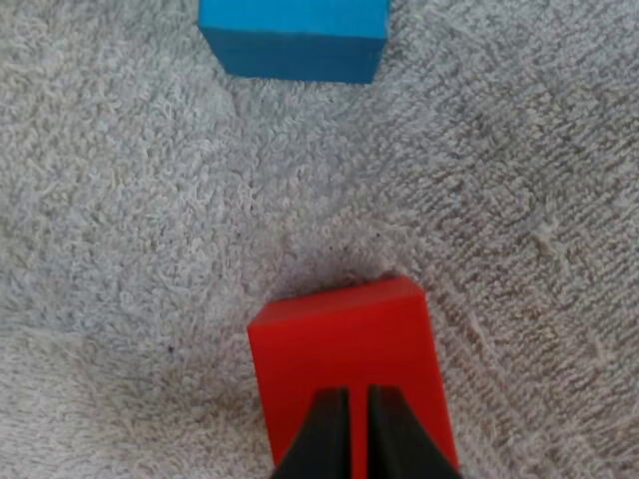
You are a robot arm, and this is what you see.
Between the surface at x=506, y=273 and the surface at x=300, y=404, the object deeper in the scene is the surface at x=506, y=273.
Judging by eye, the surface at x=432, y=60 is 16.9 centimetres from the camera.
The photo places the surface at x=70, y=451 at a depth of 17.4 centimetres.
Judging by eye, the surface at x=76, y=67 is 16.8 centimetres from the camera.
